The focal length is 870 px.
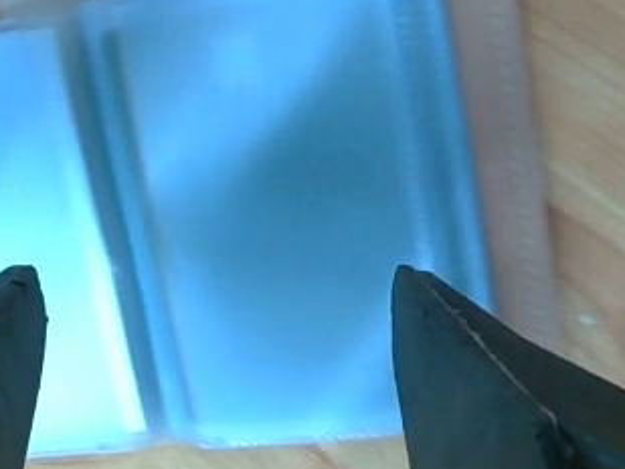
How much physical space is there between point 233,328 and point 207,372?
1.2cm

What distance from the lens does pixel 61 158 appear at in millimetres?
176

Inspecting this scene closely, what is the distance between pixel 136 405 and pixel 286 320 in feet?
0.134

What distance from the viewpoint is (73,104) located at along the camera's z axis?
173mm

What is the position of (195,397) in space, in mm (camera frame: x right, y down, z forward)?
(-26, 35, 189)

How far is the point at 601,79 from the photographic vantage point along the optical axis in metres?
0.168

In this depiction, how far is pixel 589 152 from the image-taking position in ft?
0.565

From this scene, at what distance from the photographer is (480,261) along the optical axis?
0.590 feet

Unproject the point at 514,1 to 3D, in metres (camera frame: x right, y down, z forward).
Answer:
(0.037, -0.044, 0.166)

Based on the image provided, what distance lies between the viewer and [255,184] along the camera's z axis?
6.79 inches

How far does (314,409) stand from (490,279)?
0.046m

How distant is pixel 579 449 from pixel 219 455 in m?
0.134

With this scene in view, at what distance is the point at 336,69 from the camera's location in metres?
0.166

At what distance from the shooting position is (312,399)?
187mm

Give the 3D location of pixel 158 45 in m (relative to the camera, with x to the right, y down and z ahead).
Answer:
(-0.030, -0.037, 0.165)

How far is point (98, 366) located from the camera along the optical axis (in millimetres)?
190

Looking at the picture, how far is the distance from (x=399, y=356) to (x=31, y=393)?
0.060 meters
